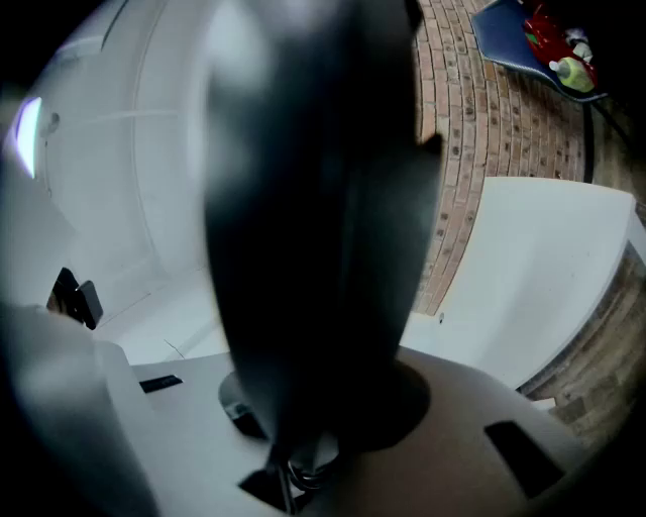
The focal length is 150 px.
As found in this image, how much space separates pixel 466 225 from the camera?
0.357 meters

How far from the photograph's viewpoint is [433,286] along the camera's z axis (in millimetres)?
431
